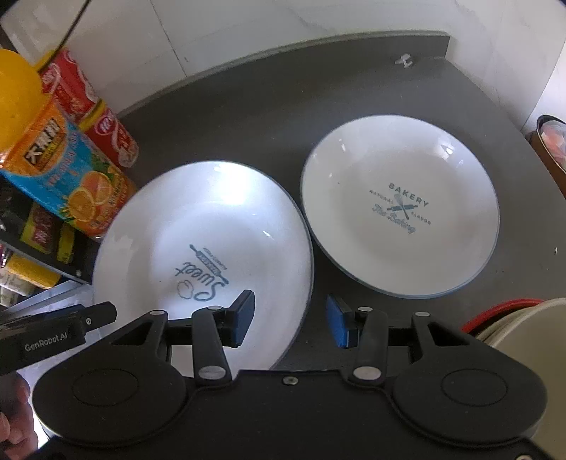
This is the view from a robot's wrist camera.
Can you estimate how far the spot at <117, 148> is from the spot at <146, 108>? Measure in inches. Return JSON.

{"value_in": 2.7}

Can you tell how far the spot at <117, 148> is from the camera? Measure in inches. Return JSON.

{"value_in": 10.2}

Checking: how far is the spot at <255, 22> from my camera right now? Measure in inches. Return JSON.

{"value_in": 9.4}

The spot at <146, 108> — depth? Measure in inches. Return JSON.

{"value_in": 11.1}

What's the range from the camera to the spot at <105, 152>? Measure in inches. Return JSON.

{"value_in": 9.7}

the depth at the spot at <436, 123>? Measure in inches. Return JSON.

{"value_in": 10.1}

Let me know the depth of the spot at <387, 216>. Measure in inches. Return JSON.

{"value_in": 8.4}

